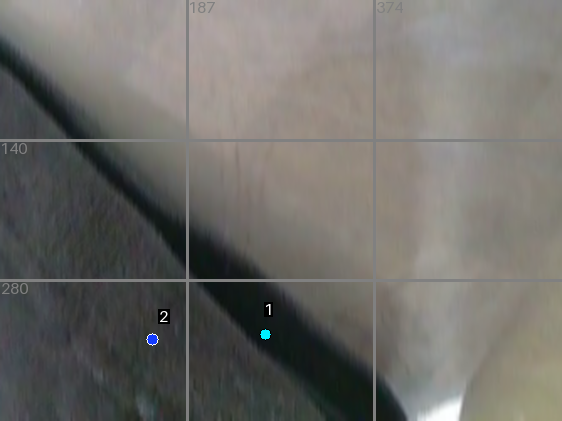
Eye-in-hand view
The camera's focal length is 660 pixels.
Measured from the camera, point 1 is 92 mm away.
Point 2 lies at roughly 87 mm from the camera.
